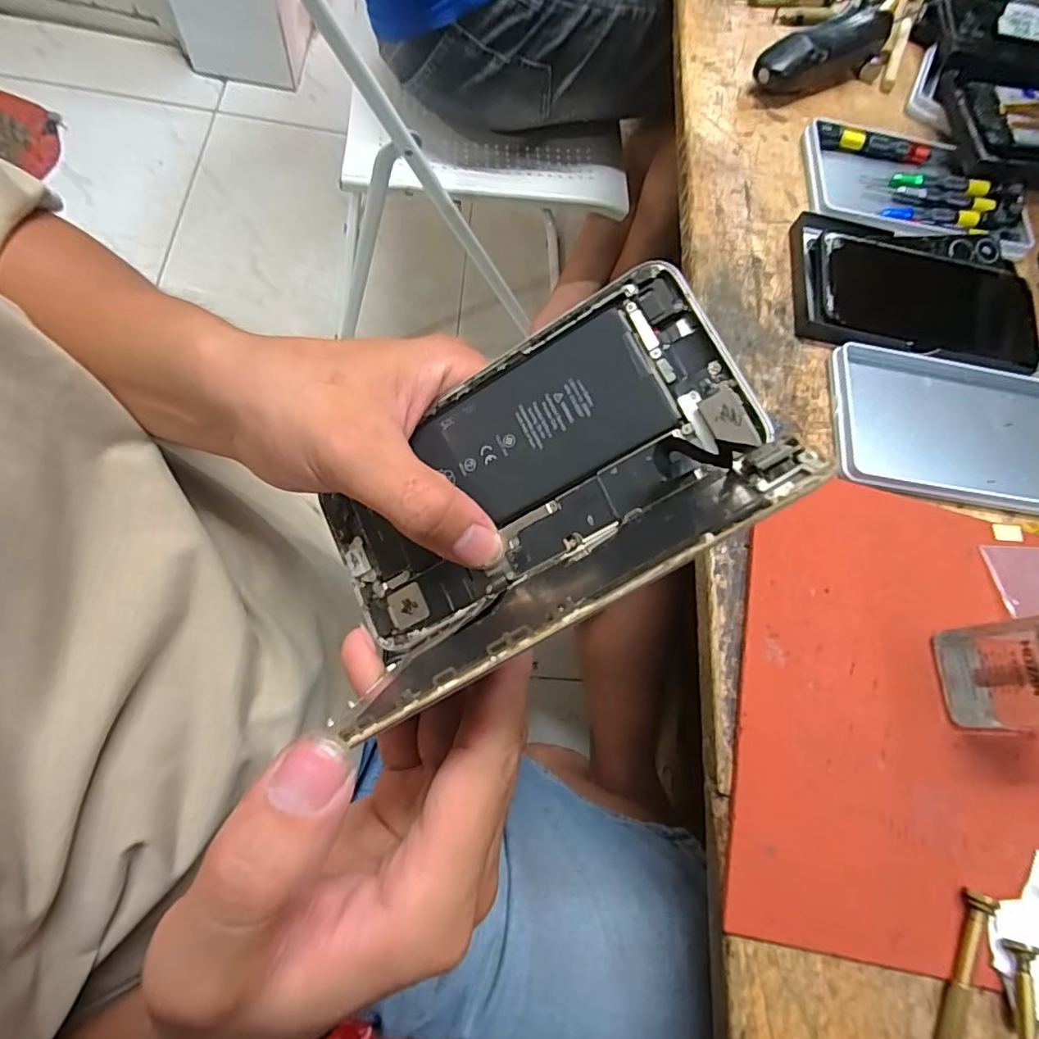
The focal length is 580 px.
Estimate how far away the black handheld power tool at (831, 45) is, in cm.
47.9
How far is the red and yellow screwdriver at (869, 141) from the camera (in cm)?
47.1
